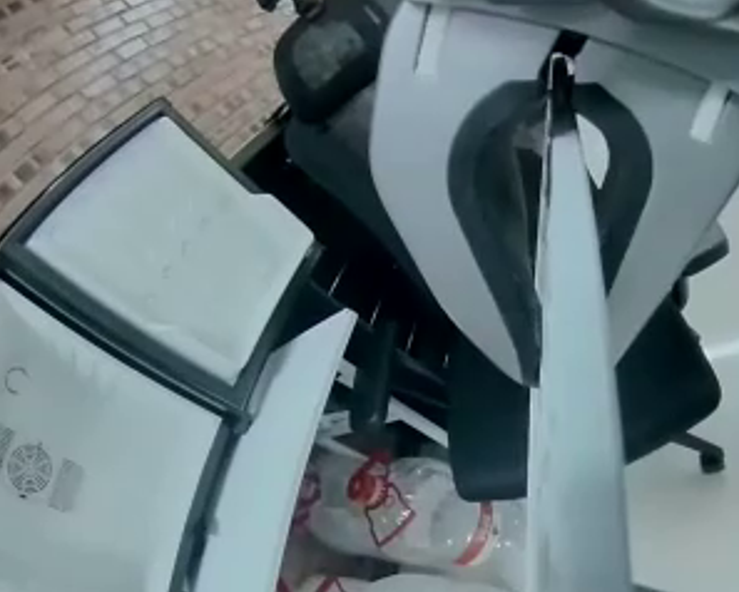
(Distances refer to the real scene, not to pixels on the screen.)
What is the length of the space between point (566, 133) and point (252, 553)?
54.0 cm

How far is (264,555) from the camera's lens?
415 millimetres

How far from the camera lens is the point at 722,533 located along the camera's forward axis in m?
0.436

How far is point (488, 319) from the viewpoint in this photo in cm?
9.9

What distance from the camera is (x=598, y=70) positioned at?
0.228ft

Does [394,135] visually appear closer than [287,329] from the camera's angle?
Yes

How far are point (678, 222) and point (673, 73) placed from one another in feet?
0.109

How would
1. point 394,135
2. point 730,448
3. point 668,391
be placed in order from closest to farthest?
point 394,135 → point 668,391 → point 730,448

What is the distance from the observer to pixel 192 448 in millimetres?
619

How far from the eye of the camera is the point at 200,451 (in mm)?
621

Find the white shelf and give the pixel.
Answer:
[571, 441]

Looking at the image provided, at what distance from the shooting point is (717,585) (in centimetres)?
38.1

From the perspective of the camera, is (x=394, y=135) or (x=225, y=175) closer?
(x=394, y=135)

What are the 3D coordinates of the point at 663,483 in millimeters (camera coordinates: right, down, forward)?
(654, 420, 605)

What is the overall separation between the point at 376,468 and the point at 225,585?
1.306ft

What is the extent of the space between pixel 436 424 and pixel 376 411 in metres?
0.281

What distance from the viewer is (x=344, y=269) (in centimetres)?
106.7

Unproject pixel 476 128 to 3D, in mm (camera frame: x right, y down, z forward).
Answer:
(22, -40, 87)
